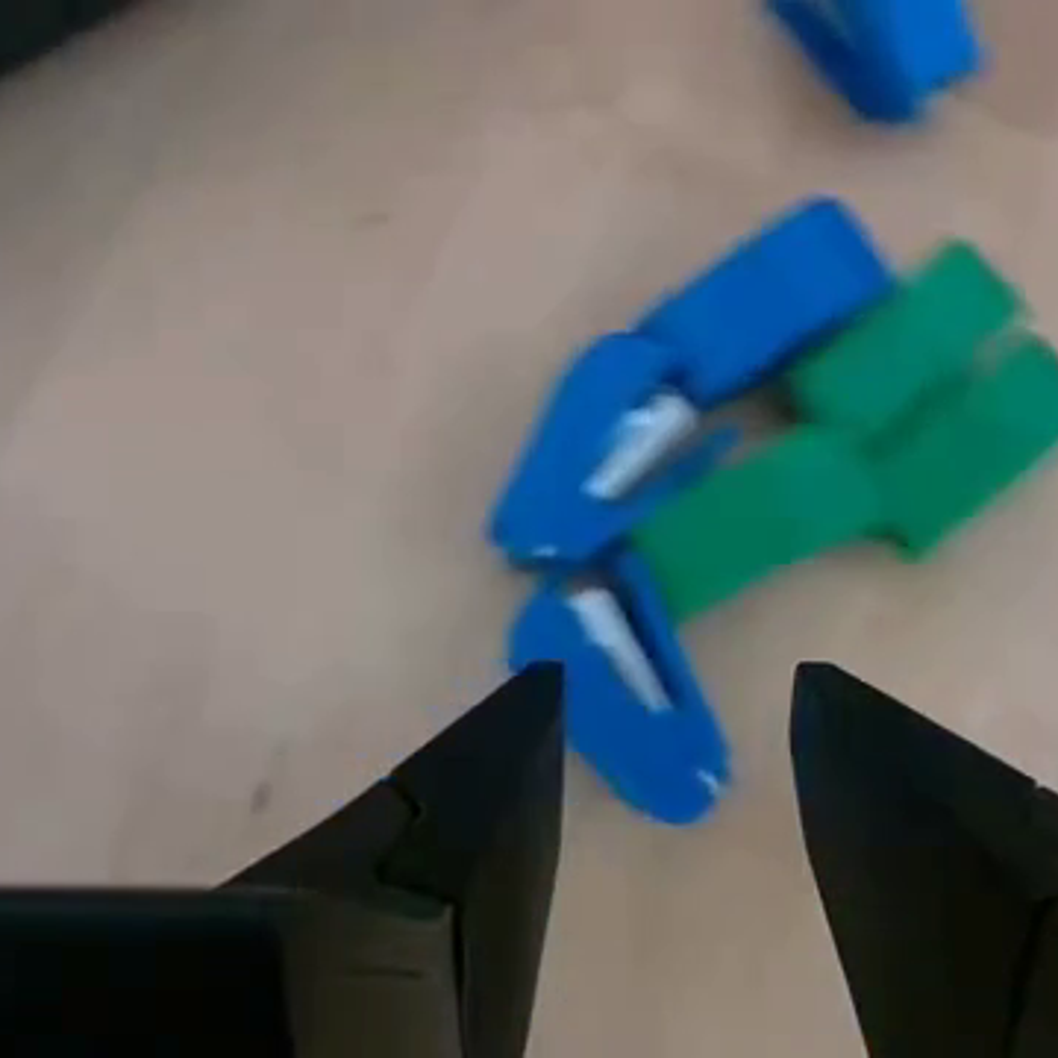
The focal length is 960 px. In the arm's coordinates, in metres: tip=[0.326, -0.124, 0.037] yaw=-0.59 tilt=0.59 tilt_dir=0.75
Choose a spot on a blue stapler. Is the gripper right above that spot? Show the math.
Blue stapler: pixel (595, 627)
Going straight down, the gripper lands at: (624, 715)
Gap right in the image ≈ -0.004 m
Gap up in the image ≈ 0.013 m
Image right, in the arm's axes = (cos(yaw), sin(yaw)) = (cos(-0.59), sin(-0.59)) = (0.831, -0.556)
Image up, in the arm's axes = (-sin(yaw), cos(yaw)) = (0.556, 0.831)
Move = gap right × image right + gap up × image up = -0.004 × (0.831, -0.556) + 0.013 × (0.556, 0.831) = (0.004, 0.013) m
Target = tip + move = (0.326, -0.124) + (0.004, 0.013) = (0.330, -0.111) m
Distance to move = √(0.004² + 0.013²) = 0.014 m
Lined up (within 0.02 m)? 0.014 < 0.02, so yes
